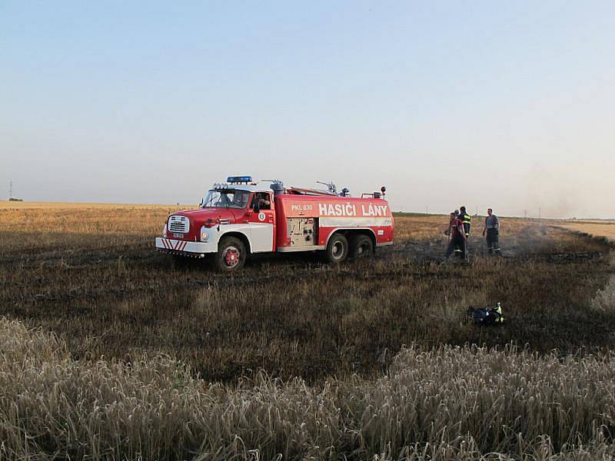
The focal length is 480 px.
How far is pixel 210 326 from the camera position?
662 cm

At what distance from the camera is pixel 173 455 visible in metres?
2.86

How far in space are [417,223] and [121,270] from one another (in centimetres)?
2822

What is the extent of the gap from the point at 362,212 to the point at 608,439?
12.3 meters

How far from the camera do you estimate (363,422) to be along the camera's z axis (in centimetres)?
307

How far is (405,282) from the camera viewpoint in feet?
33.5

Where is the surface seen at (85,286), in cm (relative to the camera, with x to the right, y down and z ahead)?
(-447, 112, 966)

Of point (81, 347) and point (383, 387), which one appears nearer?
point (383, 387)

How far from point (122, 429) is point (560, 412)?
2802 millimetres

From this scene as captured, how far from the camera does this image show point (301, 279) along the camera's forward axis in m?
10.8

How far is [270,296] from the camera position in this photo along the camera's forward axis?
8469mm

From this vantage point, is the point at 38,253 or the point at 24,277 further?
the point at 38,253

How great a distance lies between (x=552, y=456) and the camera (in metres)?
2.70

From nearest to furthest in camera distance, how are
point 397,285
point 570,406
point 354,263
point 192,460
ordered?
point 192,460
point 570,406
point 397,285
point 354,263

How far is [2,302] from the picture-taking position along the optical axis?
808 cm

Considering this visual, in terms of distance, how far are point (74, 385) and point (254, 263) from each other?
10.5m

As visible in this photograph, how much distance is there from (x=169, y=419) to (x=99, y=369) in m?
1.06

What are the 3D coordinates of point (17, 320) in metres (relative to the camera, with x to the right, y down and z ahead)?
(-3.78, 1.17, 6.25)

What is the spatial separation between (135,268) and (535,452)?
11.0 meters

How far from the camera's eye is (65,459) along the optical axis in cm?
278

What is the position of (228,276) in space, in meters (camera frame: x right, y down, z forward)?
(-1.84, 1.08, 11.19)

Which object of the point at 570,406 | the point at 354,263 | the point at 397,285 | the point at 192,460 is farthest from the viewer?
the point at 354,263

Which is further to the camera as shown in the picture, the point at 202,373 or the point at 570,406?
the point at 202,373
